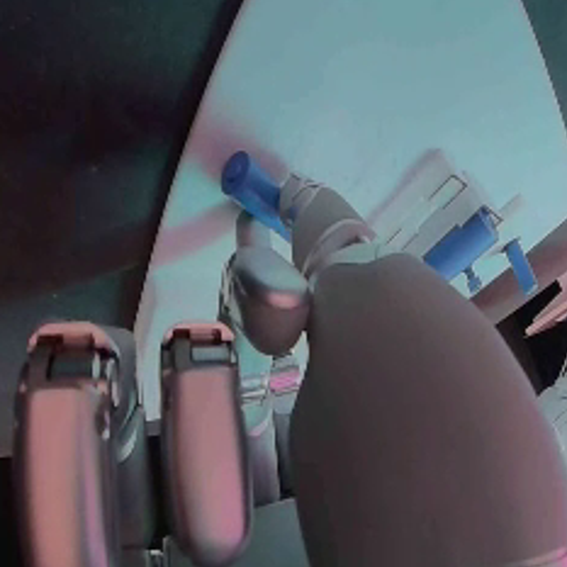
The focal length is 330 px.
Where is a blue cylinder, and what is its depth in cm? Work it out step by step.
Position in the image: (242, 181)
Endpoints: (226, 163), (279, 216)
Size in the image = √((279 − 226)² + (216 − 163)²) = 75 px
Actual size ≈ 2.7 cm
Depth = focal length × actual size ÷ size in the image = 330 × 2.7 ÷ 75 = 11.9 cm
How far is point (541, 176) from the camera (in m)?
0.223
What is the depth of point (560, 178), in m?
0.243
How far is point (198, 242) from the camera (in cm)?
14.2
